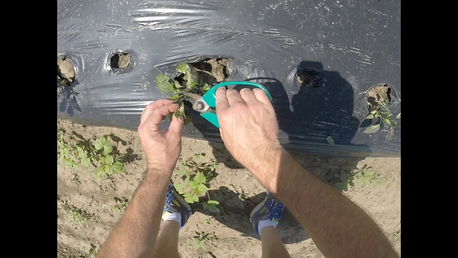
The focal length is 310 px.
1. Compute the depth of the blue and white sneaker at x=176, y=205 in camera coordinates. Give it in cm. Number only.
100.6
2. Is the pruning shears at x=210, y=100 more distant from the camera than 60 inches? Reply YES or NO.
NO.
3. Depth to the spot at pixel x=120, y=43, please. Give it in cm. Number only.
75.0
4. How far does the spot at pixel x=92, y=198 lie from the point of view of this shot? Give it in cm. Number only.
109.5
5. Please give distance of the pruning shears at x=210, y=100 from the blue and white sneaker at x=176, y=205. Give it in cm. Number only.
45.3
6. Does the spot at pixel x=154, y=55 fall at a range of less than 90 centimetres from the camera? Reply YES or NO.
YES.
